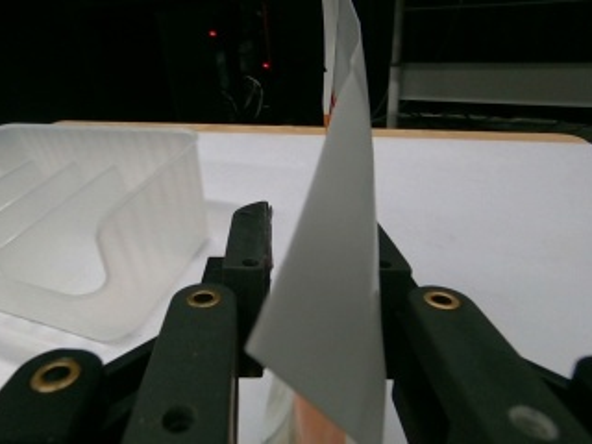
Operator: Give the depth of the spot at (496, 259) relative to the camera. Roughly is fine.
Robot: Approx. 11 inches.
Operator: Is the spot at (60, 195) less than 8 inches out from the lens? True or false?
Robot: False.
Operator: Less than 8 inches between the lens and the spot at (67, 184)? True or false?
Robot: False.
